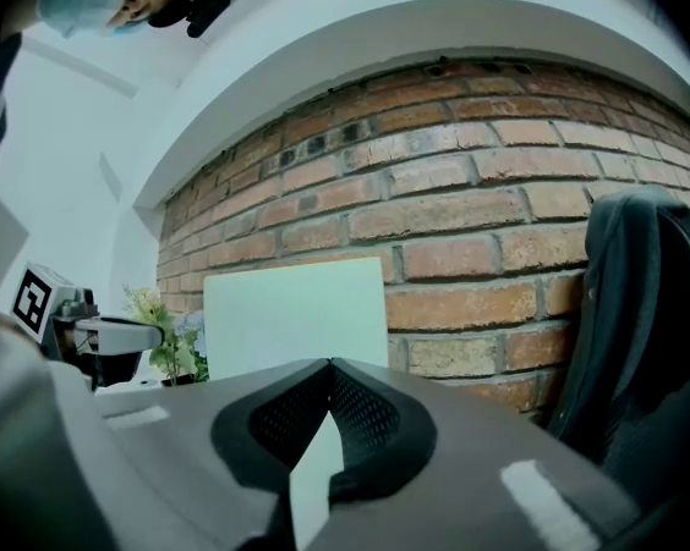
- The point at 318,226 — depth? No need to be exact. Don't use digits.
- twenty-seven centimetres
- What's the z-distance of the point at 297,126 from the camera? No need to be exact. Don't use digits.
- thirty-one centimetres
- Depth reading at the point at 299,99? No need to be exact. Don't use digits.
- thirty centimetres
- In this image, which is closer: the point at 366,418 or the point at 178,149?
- the point at 366,418
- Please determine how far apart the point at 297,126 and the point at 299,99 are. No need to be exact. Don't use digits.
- eight centimetres
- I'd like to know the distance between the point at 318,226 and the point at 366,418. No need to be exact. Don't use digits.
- twenty-five centimetres
